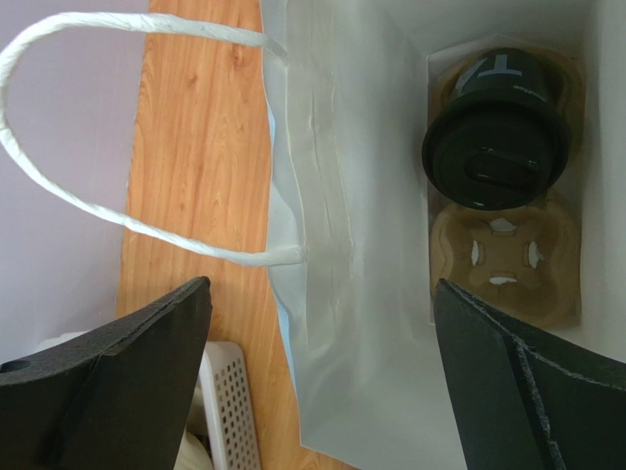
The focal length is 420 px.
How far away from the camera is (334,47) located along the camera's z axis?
18.3 cm

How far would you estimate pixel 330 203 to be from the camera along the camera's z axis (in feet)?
0.620

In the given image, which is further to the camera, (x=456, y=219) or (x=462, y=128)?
(x=456, y=219)

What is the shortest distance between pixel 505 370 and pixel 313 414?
0.102m

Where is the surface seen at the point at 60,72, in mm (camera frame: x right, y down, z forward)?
(-271, -175, 460)

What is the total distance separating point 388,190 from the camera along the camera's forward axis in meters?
0.263

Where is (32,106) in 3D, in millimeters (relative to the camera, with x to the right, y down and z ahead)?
(-289, -132, 442)

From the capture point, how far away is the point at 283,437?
1.540 ft

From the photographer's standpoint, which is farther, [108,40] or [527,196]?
[108,40]

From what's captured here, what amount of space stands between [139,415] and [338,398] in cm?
11.9

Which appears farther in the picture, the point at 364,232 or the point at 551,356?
the point at 364,232

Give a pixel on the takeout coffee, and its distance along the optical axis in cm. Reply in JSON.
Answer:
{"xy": [495, 132], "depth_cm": 24.7}

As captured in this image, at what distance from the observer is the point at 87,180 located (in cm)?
51.1

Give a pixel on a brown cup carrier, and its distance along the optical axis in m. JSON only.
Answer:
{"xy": [503, 260], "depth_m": 0.359}

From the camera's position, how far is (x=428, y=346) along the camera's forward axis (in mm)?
308

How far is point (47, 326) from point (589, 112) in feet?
1.900

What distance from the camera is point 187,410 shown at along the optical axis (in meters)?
0.124

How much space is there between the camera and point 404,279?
0.313 m

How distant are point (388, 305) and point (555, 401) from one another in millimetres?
213
